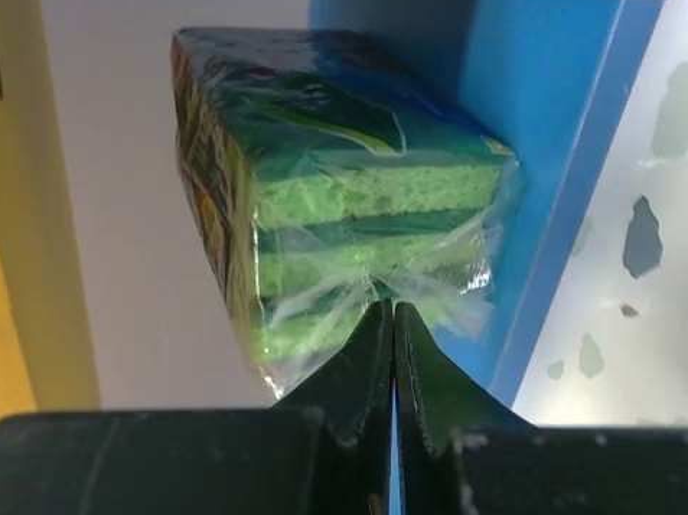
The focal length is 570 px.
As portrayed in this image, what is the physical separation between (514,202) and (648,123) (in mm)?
41

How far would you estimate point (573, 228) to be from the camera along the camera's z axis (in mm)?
149

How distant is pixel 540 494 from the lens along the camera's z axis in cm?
3.0

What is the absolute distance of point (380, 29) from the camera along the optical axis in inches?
8.68

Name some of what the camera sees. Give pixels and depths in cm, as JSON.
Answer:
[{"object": "green sponge pack", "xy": [359, 196], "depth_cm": 13.7}]

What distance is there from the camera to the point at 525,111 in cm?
14.9

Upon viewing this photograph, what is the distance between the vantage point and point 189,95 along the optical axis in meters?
0.192

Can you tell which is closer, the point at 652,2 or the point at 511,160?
the point at 652,2

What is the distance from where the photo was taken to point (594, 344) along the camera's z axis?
5.90 inches

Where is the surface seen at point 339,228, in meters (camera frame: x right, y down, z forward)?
(-0.001, -0.007, 0.140)

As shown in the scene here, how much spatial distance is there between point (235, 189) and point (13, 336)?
2.27 inches

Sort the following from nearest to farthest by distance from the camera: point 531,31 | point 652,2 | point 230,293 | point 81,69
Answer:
point 652,2
point 531,31
point 230,293
point 81,69

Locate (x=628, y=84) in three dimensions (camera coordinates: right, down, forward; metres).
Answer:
(0.067, -0.041, 0.127)

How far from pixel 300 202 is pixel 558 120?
6.8 cm

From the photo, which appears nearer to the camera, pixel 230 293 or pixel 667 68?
pixel 667 68

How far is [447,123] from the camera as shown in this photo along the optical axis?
0.533ft

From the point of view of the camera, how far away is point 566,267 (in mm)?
156

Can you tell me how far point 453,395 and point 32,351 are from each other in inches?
3.36
